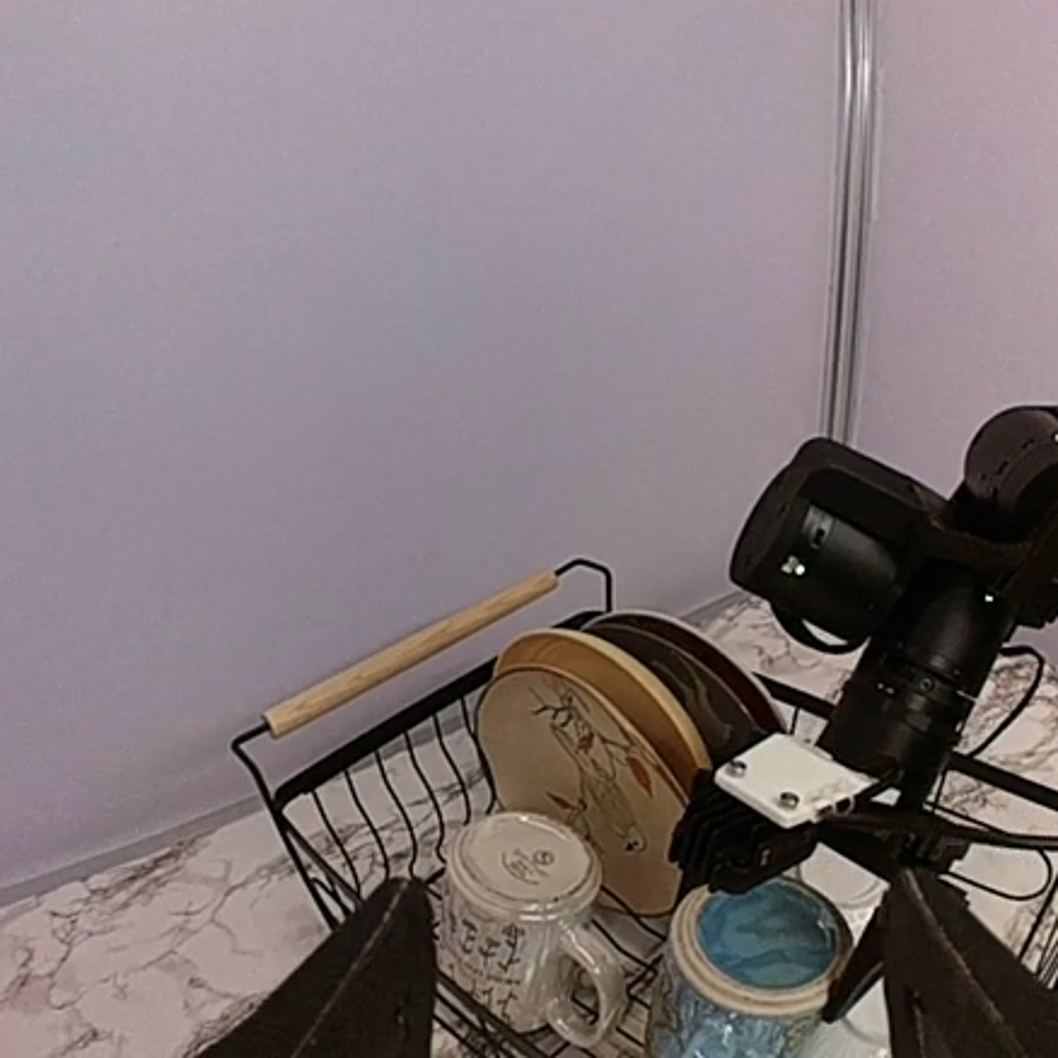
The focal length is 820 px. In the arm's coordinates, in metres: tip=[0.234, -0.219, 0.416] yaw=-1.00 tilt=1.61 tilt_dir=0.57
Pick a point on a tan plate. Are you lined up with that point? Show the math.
Tan plate: at (573, 653)
Going straight down, the gripper lands: below the picture
Offset right in the picture ~ -0.046 m
Offset up in the picture ~ 0.365 m
Picture right, in the arm's axes = (cos(yaw), sin(yaw)) = (cos(-1.00), sin(-1.00)) = (0.540, -0.841)
Picture up, in the arm's axes = (-sin(yaw), cos(yaw)) = (0.841, 0.540)
Move = offset right * picture right + offset up * picture up = -0.046 * (0.540, -0.841) + 0.365 * (0.841, 0.540) = (0.282, 0.236) m
Target = tip + move = (0.234, -0.219) + (0.282, 0.236) = (0.516, 0.017) m
Length of the move = sqrt(0.282**2 + 0.236**2) = 0.368 m
Lined up (within 0.02 m)? 0.368 >= 0.02, so no
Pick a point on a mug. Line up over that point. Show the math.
Mug: at (757, 955)
Going straight down, the gripper lands: below the picture
Offset right in the picture ~ 0.050 m
Offset up in the picture ~ 0.153 m
Picture right, in the arm's axes = (cos(yaw), sin(yaw)) = (cos(-1.00), sin(-1.00)) = (0.540, -0.841)
Picture up, in the arm's axes = (-sin(yaw), cos(yaw)) = (0.841, 0.540)
Move = offset right * picture right + offset up * picture up = 0.050 * (0.540, -0.841) + 0.153 * (0.841, 0.540) = (0.156, 0.041) m
Target = tip + move = (0.234, -0.219) + (0.156, 0.041) = (0.390, -0.178) m
Length of the move = sqrt(0.156**2 + 0.041**2) = 0.161 m
Lined up before the move (within 0.02 m)? 0.161 >= 0.02, so no
